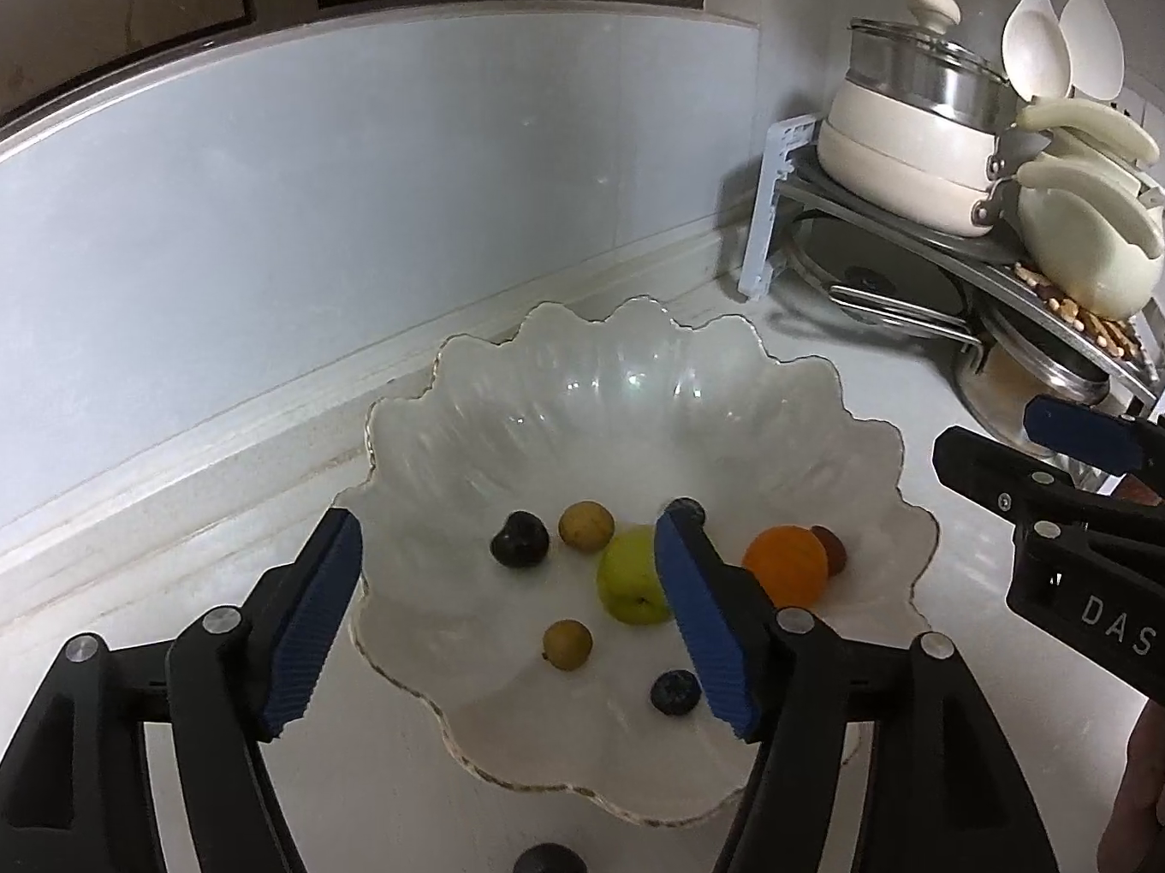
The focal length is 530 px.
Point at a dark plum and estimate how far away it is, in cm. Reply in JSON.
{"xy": [518, 539], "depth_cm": 24.6}
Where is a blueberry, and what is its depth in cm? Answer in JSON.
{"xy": [675, 692], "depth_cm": 18.8}
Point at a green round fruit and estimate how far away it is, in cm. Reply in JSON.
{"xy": [629, 576], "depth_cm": 20.8}
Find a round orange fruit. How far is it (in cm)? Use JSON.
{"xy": [784, 567], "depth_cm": 21.1}
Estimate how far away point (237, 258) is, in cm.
23.7
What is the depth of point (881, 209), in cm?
31.0
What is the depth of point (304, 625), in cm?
7.8
